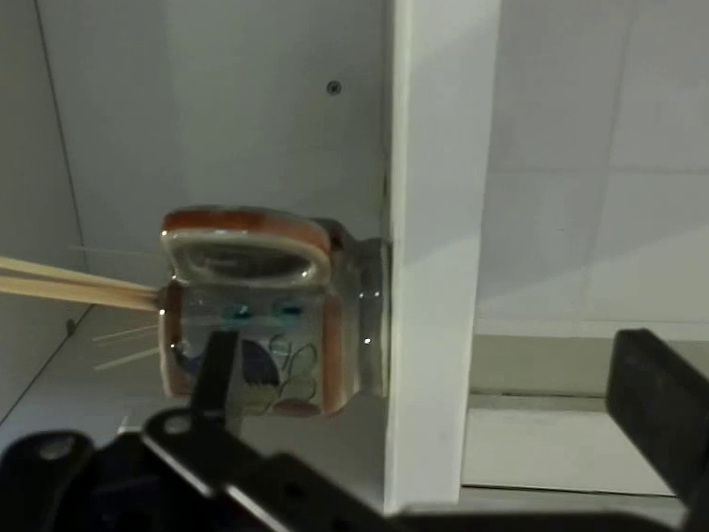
Do you think the spot at 135,330 or the spot at 688,383 is closer to the camera?

Pretty sure it's the spot at 688,383.

Do you think the spot at 281,480 or the spot at 442,229 is closer to the camera?

Pretty sure it's the spot at 281,480.

Do you think the spot at 692,81 or the spot at 422,114 is closer to the camera?

Pretty sure it's the spot at 422,114.

